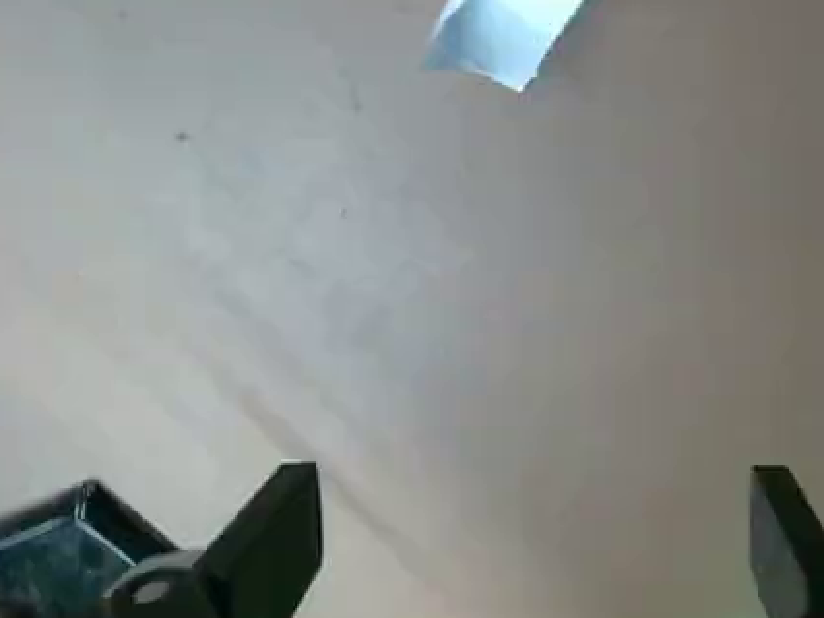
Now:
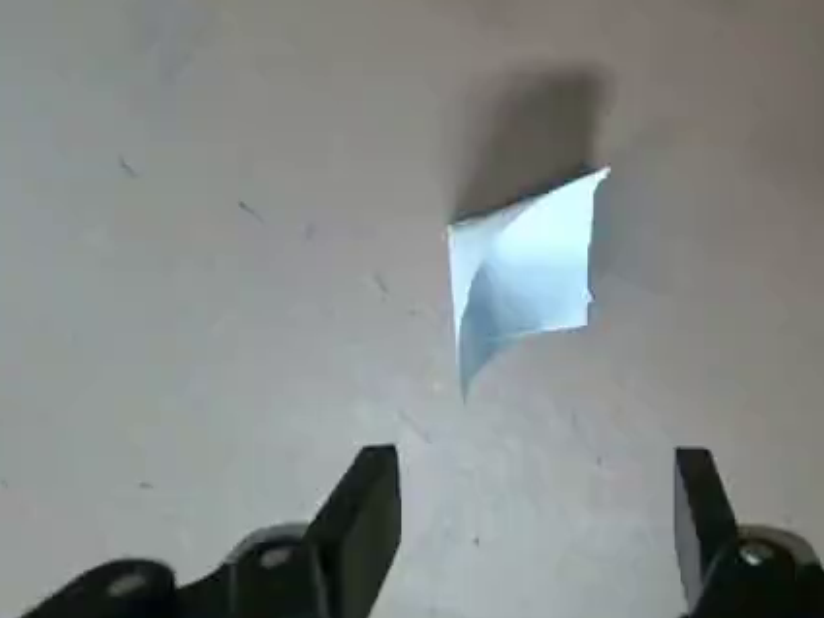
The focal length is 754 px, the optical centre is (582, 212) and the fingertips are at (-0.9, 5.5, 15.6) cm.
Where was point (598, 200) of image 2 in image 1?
[586, 1]
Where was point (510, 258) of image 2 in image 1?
[503, 0]
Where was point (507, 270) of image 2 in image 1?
[495, 7]
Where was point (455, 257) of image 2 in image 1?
out of view
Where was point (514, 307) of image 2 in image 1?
[481, 44]
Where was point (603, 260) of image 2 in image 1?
[562, 54]
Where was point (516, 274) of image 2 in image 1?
[500, 15]
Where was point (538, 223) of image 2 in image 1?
out of view
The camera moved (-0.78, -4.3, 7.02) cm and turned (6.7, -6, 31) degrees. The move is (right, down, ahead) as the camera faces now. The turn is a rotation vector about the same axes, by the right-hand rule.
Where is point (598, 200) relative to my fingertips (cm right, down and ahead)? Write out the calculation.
In image 1: (586, 1)
Lens distortion: small
Corrected for the turn = (586, 1) rotated by (-6.7, 6, -31) degrees = (577, 96)
Disparity in y = 96 - 200 = -104 px
Pixels from centre = 96 - 212 = -116 px
Depth = (focal length * move down - pixels from centre * move ahead) / disparity = (754 * (-4.3) - (-116) * 7.02) / (-104) = (-3242.2 - (-814.32)) / (-104) = -2427.88 / (-104) = 23.3 cm
Right of the camera = (x - centre x) * depth / focal length = (598 - 582) * 23.3 / 754 = 0.5 cm
Down from the camera = (y - centre y) * depth / focal length = (200 - 212) * 23.3 / 754 = -0.4 cm
From the fingertips = (right, down, depth) - fingertips = (0.5, -0.4, 23.3) - (-0.9, 5.5, 15.6) = (1.4, -5.9, 7.7) cm
Between the fingers? no
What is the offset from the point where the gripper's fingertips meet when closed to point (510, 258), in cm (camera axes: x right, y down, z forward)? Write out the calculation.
In image 1: (503, 0)
Lens distortion: small
Corrected for the turn = (503, 0) rotated by (-6.7, 6, -31) degrees = (508, 138)
Disparity in y = 138 - 258 = -120 px
Pixels from centre = 138 - 212 = -74 px
Depth = (focal length * move down - pixels from centre * move ahead) / disparity = (754 * (-4.3) - (-74) * 7.02) / (-120) = (-3242.2 - (-519.48)) / (-120) = -2722.72 / (-120) = 22.7 cm
Right of the camera = (x - centre x) * depth / focal length = (510 - 582) * 22.7 / 754 = -2.2 cm
Down from the camera = (y - centre y) * depth / focal length = (258 - 212) * 22.7 / 754 = 1.4 cm
From the fingertips = (right, down, depth) - fingertips = (-2.2, 1.4, 22.7) - (-0.9, 5.5, 15.6) = (-1.3, -4.1, 7.1) cm
Between the fingers? no
